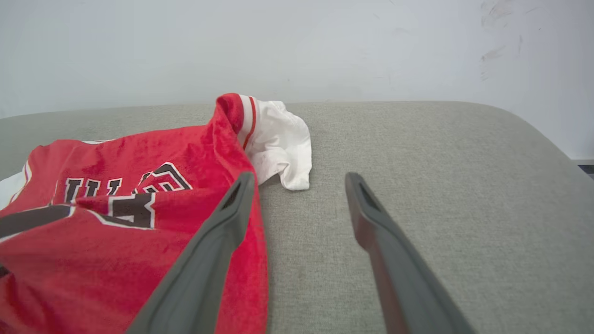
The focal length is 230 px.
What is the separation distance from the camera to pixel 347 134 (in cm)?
30.7

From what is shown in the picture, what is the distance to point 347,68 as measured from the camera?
0.51 metres

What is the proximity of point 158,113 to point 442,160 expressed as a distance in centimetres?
43.1

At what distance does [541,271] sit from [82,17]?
0.82 m

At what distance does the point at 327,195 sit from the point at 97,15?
24.27 inches

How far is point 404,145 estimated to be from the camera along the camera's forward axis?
0.29 metres

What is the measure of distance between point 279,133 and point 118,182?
0.17 m

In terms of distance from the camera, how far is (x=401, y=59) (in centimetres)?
49.2

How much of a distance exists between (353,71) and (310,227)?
0.42 meters

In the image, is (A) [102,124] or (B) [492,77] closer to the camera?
(A) [102,124]

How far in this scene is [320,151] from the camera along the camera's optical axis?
0.28 metres

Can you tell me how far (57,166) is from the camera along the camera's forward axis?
0.794 ft

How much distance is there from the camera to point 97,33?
48.6 cm

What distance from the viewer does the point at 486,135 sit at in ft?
1.00

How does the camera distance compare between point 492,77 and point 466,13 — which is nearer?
point 466,13

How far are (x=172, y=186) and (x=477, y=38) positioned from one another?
608 millimetres

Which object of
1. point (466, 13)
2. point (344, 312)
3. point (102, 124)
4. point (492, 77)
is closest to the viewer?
point (344, 312)

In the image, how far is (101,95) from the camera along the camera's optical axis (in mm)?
591

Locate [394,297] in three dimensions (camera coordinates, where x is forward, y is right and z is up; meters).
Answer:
(0.063, 0.027, -0.036)

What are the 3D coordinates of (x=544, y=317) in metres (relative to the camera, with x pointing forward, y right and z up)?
(0.150, 0.174, -0.106)

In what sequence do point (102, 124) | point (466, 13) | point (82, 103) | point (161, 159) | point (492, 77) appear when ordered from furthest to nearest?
point (82, 103) → point (492, 77) → point (466, 13) → point (102, 124) → point (161, 159)

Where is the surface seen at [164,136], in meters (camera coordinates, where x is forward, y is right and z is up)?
(0.265, -0.153, 0.036)
